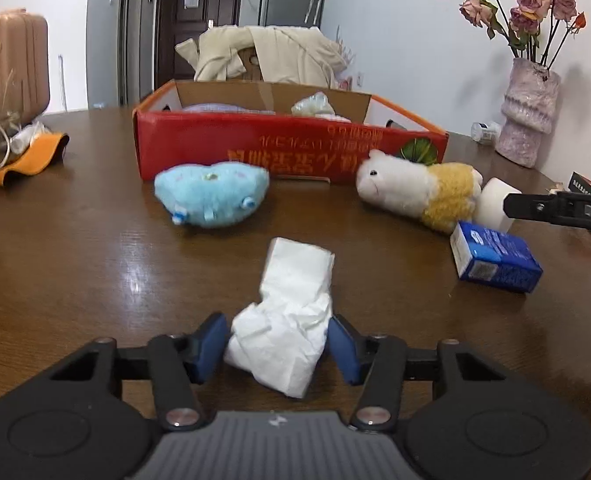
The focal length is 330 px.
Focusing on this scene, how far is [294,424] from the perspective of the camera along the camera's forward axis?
5.8 centimetres

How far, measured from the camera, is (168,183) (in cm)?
22.6

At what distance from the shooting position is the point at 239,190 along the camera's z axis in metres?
0.229

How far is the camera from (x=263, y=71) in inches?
39.92

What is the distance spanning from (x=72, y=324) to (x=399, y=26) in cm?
161.8

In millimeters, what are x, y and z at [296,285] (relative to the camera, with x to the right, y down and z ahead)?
(1, 23, 165)

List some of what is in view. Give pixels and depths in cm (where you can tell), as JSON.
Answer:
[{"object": "pink suitcase", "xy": [3, 59]}, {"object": "crumpled white tissue", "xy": [290, 313], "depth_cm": 14.6}, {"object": "red cardboard box", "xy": [281, 146], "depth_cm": 29.6}, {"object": "light blue plush", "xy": [211, 194], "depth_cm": 22.1}, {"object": "orange strap", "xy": [27, 159], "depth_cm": 29.7}]

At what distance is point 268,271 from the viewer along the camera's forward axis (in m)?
0.171

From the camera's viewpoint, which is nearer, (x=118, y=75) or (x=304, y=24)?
(x=304, y=24)

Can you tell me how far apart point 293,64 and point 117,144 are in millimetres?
834

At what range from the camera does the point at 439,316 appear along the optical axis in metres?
0.193

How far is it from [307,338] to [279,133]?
0.204 meters

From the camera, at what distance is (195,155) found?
0.925 ft

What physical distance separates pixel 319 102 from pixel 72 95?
8.799 feet

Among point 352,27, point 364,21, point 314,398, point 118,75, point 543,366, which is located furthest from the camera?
point 118,75

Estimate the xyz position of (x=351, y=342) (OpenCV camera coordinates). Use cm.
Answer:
(1.9, 3.5, 10.7)

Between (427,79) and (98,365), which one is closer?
(98,365)

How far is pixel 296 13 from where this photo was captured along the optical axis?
2.418 metres
